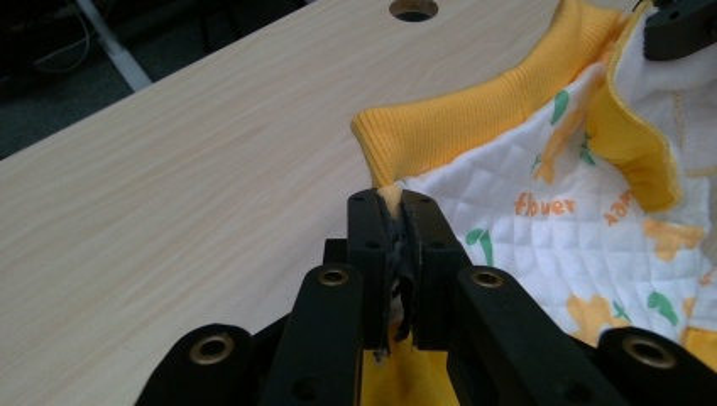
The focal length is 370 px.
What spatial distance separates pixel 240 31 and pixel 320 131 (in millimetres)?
1278

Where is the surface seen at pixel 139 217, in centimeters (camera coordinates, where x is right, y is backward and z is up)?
(-14.9, -24.8, -1.0)

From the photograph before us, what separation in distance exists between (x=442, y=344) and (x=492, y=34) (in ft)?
1.13

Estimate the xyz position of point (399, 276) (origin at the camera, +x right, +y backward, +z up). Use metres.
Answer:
(0.010, -0.085, -0.017)

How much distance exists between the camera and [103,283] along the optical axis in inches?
8.77

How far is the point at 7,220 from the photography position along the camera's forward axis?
0.820 feet

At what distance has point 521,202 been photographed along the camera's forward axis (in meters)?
0.13

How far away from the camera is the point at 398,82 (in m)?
0.31

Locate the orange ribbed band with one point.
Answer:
(472,115)

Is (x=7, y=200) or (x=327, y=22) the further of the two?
(x=327, y=22)

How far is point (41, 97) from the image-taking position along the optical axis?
1.27 m

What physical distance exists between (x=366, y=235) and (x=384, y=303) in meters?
0.01

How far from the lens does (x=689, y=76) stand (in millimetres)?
142

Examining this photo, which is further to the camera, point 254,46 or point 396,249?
point 254,46

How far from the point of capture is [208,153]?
0.909ft

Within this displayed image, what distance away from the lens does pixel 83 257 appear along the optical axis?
23.3cm

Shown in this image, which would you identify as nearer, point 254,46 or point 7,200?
point 7,200

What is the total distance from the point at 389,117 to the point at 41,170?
0.30 m
